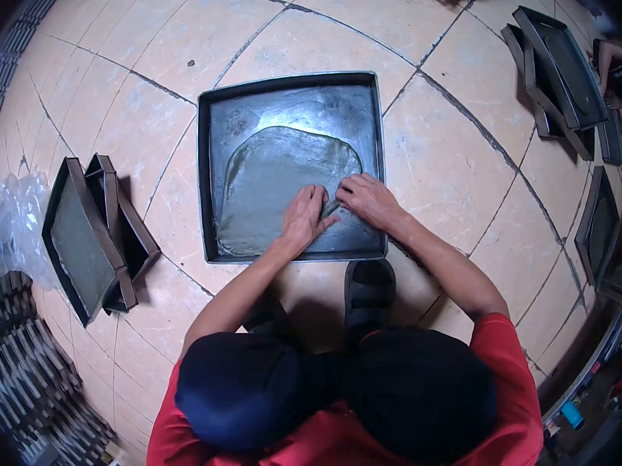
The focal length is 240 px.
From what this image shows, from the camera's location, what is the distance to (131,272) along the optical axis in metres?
0.543

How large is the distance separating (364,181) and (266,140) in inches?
9.37

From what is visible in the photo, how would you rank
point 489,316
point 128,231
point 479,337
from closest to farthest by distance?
point 479,337, point 489,316, point 128,231

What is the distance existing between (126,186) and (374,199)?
69.3 centimetres

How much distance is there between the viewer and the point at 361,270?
1.703ft

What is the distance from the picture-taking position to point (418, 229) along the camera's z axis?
15.89 inches

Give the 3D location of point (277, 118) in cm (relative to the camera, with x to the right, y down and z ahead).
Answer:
(-7.6, -26.0, 49.7)

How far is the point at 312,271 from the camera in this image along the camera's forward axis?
1.853 ft

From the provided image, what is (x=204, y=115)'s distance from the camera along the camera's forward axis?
0.480m

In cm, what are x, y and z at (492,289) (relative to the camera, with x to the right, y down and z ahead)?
(30.0, 9.3, 30.3)

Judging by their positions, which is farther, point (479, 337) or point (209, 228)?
point (209, 228)

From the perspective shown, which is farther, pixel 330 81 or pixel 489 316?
pixel 330 81

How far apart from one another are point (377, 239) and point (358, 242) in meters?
0.045

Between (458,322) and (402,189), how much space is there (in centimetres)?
41.2

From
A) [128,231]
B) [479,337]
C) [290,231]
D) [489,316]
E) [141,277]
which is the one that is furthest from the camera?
[141,277]

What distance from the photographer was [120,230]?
1.660 ft

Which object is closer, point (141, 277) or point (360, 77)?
point (360, 77)

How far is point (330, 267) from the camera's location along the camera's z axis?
21.91 inches

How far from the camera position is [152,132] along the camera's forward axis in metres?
0.515

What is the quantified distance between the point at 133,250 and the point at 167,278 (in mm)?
137

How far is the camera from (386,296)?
1.706ft

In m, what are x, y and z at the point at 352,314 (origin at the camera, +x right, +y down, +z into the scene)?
(0.095, 0.187, 0.516)

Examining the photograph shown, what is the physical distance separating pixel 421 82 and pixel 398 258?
1.479 feet
